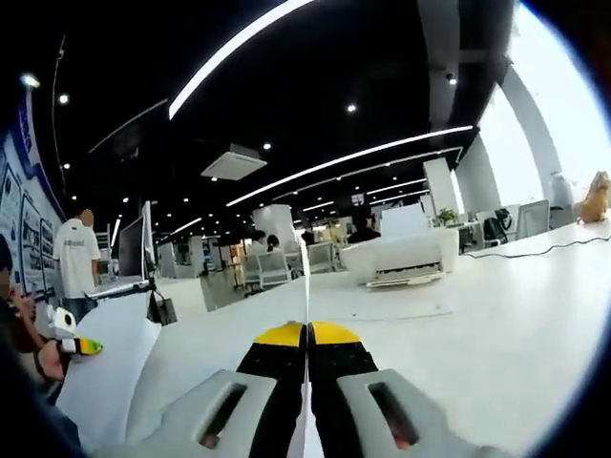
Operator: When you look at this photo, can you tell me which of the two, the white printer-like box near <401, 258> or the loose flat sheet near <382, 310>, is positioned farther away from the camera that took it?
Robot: the white printer-like box
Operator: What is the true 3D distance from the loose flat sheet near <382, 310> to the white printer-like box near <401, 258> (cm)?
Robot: 29 centimeters
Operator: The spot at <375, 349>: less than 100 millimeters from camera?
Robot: no
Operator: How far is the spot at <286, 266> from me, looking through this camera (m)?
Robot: 3.07 meters
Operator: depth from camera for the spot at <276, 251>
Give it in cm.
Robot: 309 centimeters
